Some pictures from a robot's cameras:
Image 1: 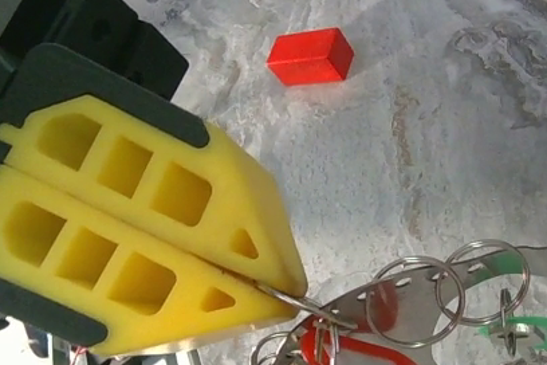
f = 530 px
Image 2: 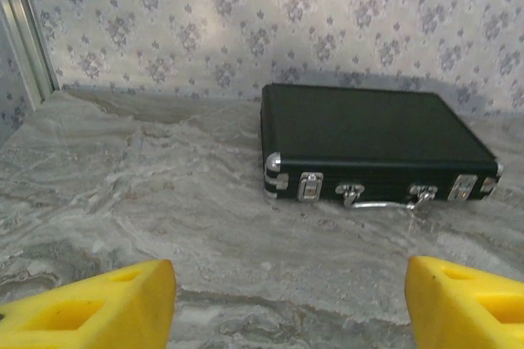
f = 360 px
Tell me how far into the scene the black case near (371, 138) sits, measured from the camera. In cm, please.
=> Approximately 46.2 centimetres
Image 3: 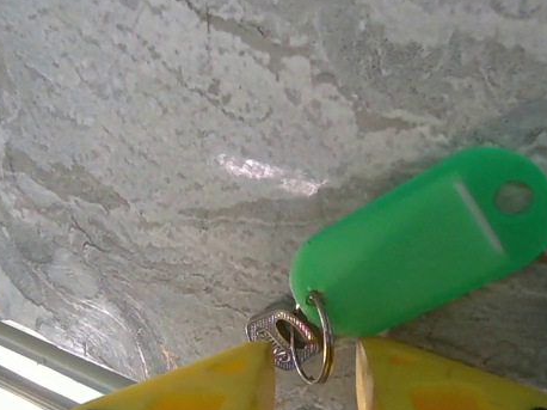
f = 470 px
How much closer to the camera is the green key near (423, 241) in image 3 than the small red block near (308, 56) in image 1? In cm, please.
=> 31.8 centimetres
